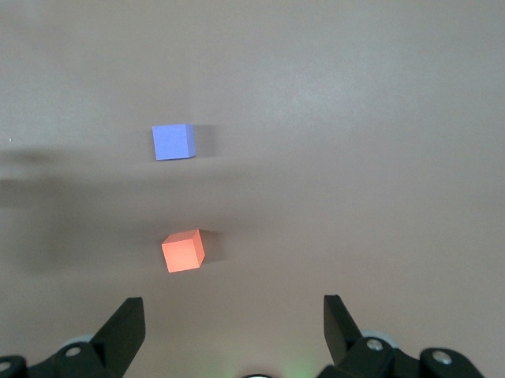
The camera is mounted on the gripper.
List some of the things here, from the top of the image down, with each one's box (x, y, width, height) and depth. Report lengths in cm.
blue cube: [152, 124, 44, 37]; 53.4 cm
orange cube: [162, 229, 43, 43]; 58.0 cm

